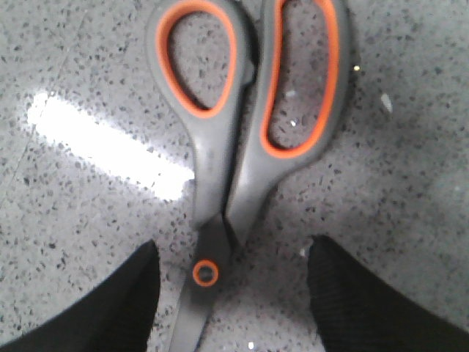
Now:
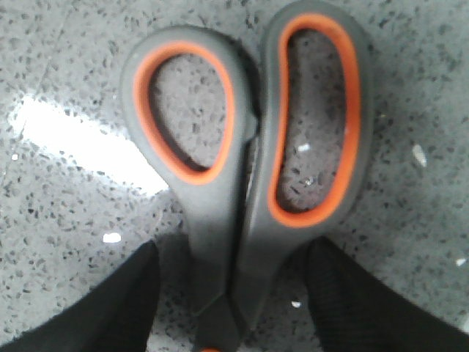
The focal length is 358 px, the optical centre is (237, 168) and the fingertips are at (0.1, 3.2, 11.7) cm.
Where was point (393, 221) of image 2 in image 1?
[363, 159]
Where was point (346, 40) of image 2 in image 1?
[326, 1]
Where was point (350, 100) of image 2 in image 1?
[329, 52]
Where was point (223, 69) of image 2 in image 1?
[226, 21]
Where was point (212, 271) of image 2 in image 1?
[211, 192]
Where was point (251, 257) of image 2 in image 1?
[244, 182]
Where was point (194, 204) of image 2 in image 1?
[199, 134]
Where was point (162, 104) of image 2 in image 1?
[175, 52]
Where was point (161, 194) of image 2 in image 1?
[171, 129]
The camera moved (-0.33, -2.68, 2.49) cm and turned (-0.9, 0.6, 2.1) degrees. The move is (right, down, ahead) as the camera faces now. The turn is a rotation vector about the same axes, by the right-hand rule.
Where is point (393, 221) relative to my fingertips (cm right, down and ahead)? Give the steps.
Same point in image 1: (363, 159)
Lens distortion: small
Without the rotation = (363, 159) rotated by (0.9, -0.6, -2.1) degrees = (358, 149)
Shift in y = 149 - 221 = -72 px
Pixels from centre = 149 - 168 = -19 px
Depth = (focal length · move down - pixels from centre · move ahead) / shift = (358 · (-2.68) - (-19) · 2.49) / (-72) = (-959.44 - (-47.31)) / (-72) = -912.13 / (-72) = 12.7 cm
Right of the camera = (x - centre x) · depth / focal length = (393 - 237) · 12.7 / 358 = 5.5 cm
Down from the camera = (y - centre y) · depth / focal length = (221 - 168) · 12.7 / 358 = 1.9 cm
Offset = (right, down, depth) - fingertips = (5.5, 1.9, 12.7) - (0.1, 3.2, 11.7) = (5.4, -1.3, 1.0) cm
Between the fingers? no
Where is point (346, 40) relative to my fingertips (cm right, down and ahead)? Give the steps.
Same point in image 1: (326, 1)
Lens distortion: small
Without the rotation = (326, 1) rotated by (0.9, -0.6, -2.1) degrees = (316, -9)
Shift in y = -9 - 40 = -49 px
Pixels from centre = -9 - 168 = -177 px
Depth = (focal length · move down - pixels from centre · move ahead) / shift = (358 · (-2.68) - (-177) · 2.49) / (-49) = (-959.44 - (-440.73)) / (-49) = -518.71 / (-49) = 10.6 cm
Right of the camera = (x - centre x) · depth / focal length = (346 - 237) · 10.6 / 358 = 3.2 cm
Down from the camera = (y - centre y) · depth / focal length = (40 - 168) · 10.6 / 358 = -3.8 cm
Offset = (right, down, depth) - fingertips = (3.2, -3.8, 10.6) - (0.1, 3.2, 11.7) = (3.1, -7.0, -1.1) cm
Between the fingers? no
